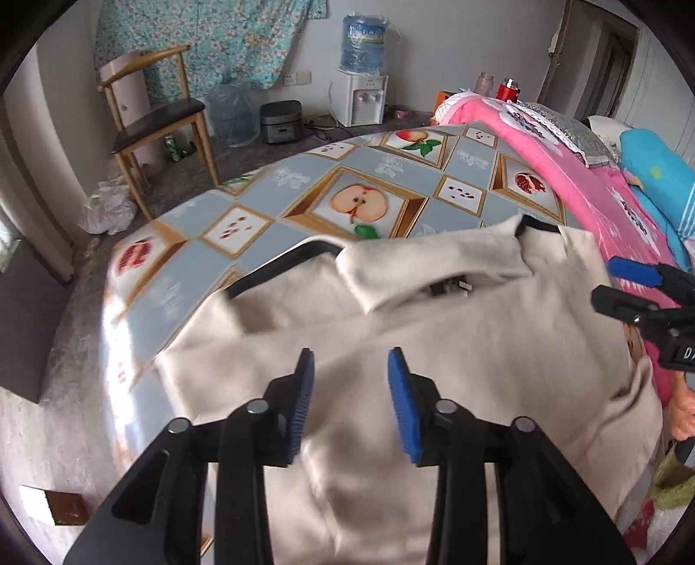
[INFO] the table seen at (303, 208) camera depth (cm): 29.0
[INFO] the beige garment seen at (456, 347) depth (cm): 19.4
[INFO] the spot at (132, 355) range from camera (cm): 18.6
